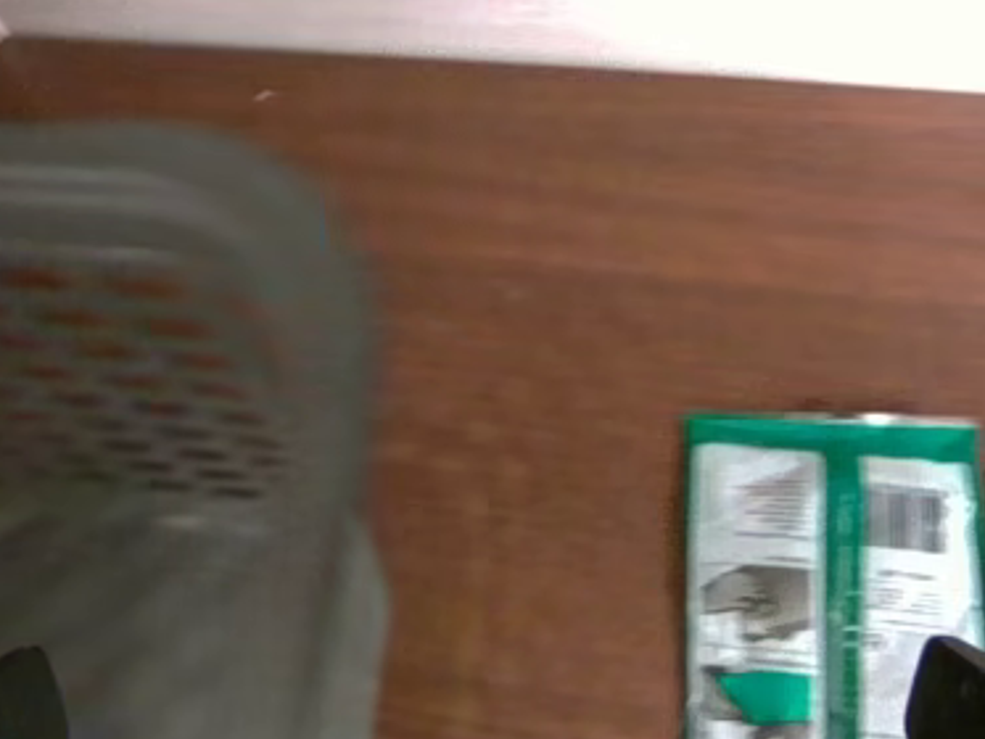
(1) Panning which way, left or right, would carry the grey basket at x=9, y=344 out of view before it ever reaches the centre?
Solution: right
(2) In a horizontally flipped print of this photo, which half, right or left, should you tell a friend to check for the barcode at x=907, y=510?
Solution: left
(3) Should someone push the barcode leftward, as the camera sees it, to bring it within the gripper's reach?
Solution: yes
